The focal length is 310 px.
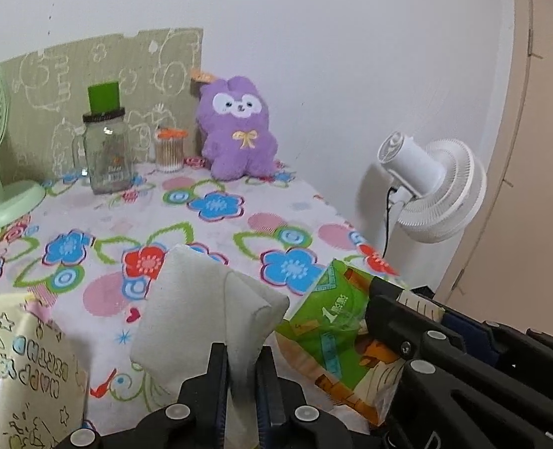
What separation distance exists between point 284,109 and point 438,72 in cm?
51.7

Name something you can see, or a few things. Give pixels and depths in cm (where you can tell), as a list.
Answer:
- glass jar (107, 154)
- white fan (434, 184): 67.0 cm
- soft white tissue (205, 314)
- purple plush toy (237, 129): 51.8 cm
- pale yellow patterned storage box (45, 364): 12.3 cm
- swab pot (170, 149): 53.3 cm

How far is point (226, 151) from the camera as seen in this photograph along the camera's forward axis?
1.689 ft

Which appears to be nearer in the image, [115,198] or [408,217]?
[115,198]

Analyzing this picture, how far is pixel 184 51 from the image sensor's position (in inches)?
20.50

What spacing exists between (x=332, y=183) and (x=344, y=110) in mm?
200

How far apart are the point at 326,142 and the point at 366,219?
0.303m

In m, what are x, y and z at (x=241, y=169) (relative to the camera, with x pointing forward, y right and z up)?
(0.530, -0.059, 0.097)

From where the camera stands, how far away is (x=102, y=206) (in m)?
0.427

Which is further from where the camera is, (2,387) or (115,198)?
(115,198)

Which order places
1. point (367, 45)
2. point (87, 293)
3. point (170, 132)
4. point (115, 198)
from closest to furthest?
point (87, 293)
point (115, 198)
point (170, 132)
point (367, 45)

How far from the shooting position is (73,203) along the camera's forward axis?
0.432m

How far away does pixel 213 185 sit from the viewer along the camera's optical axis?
0.509 metres

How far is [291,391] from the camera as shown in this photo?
0.084 m

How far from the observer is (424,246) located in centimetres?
115.8

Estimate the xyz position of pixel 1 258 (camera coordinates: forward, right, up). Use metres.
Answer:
(0.294, -0.373, -0.030)

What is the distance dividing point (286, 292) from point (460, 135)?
0.964 metres

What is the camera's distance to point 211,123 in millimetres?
523
